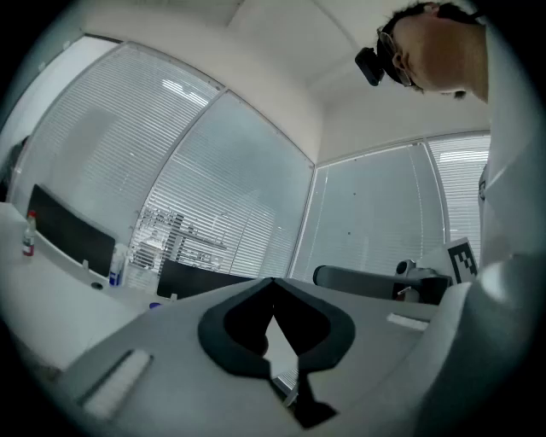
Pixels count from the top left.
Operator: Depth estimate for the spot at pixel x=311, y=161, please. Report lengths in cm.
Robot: It's roughly 136 centimetres from the lens.
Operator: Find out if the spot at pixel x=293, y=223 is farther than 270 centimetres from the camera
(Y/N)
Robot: N
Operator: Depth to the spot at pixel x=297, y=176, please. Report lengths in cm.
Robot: Somewhere near 121 centimetres.
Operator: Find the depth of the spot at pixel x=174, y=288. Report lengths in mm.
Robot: Roughly 571 millimetres from the viewpoint.
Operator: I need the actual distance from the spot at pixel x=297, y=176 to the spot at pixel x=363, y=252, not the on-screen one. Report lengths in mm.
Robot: Best guess: 867 millimetres.
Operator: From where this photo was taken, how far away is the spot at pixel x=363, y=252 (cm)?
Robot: The camera is 76 centimetres from the spot at pixel x=363, y=252.
